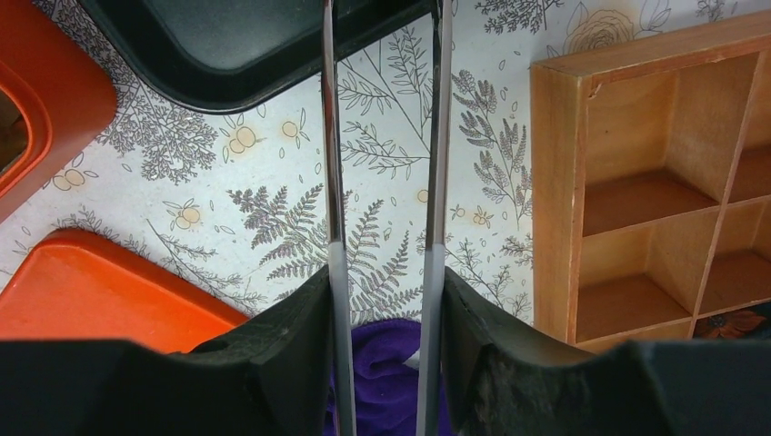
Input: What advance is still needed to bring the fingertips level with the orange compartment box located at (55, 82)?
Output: 62 mm
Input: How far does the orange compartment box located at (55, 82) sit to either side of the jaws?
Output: Left: 134 mm
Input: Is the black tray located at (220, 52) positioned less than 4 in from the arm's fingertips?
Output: No
